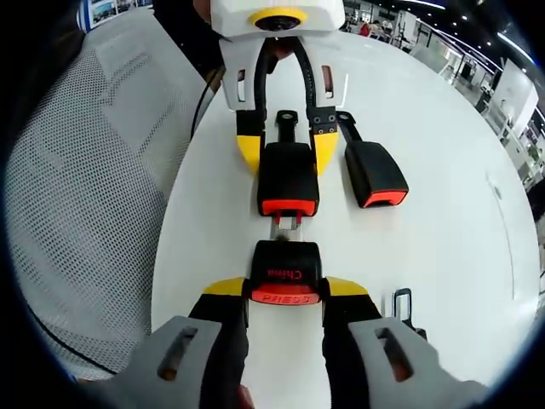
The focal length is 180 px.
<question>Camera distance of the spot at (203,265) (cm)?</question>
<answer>13 cm</answer>
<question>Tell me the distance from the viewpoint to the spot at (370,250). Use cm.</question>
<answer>14 cm</answer>
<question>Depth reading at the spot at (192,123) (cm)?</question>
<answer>23 cm</answer>
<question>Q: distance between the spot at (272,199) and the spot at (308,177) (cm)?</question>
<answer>4 cm</answer>
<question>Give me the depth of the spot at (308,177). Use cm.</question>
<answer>14 cm</answer>
